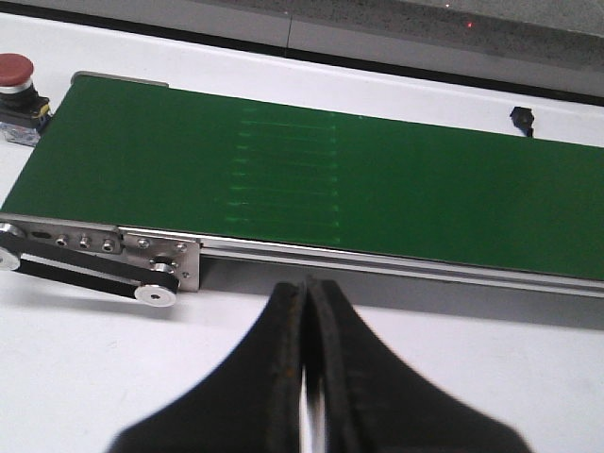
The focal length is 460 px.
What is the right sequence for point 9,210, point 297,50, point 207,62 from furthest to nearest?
1. point 297,50
2. point 207,62
3. point 9,210

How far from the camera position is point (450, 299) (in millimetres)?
392

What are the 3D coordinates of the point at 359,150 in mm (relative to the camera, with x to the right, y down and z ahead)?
(47, -46, 386)

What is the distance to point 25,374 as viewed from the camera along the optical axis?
0.990 ft

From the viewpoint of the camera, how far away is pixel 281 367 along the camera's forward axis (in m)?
0.076

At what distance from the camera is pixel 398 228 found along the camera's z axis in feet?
1.110

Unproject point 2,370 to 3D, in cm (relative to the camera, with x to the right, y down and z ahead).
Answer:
(-19.4, 10.7, 30.1)

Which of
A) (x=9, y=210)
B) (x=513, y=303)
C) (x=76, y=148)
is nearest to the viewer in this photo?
(x=9, y=210)

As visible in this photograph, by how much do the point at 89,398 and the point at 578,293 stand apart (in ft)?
1.149

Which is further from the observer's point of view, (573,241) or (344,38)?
(344,38)

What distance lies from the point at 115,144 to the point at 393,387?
32.6 cm

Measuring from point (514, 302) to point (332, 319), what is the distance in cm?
35.9

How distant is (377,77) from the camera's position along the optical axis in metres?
0.581

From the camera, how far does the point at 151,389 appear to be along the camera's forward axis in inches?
12.13

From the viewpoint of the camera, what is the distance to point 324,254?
0.318m

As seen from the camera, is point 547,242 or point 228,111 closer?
point 547,242

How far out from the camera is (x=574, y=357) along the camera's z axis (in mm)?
374

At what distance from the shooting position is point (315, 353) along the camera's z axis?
104 mm

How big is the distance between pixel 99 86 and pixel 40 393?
9.27 inches

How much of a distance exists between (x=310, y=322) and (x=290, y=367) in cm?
3.1

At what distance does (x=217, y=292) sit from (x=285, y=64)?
0.321 meters

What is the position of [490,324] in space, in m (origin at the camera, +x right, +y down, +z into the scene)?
(0.154, 0.097, 0.383)

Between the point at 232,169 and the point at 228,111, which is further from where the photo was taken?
the point at 228,111
